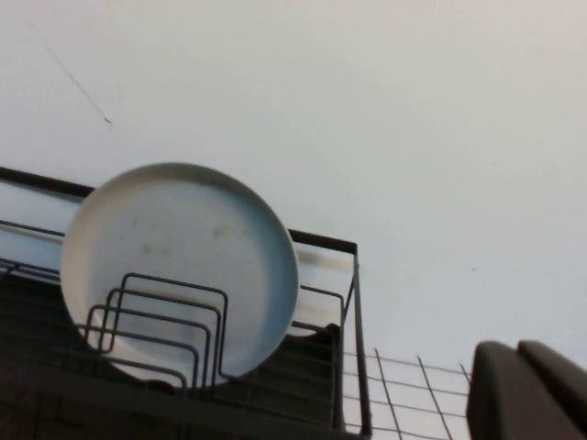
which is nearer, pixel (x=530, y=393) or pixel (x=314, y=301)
Pixel (x=530, y=393) is nearer.
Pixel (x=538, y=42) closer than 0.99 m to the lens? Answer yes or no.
yes
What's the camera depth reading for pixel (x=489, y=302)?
Approximately 0.556 m.
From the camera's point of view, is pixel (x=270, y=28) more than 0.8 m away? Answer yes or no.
no
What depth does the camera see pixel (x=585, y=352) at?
It's roughly 0.566 m from the lens.
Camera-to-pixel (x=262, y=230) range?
It's about 0.460 m away.
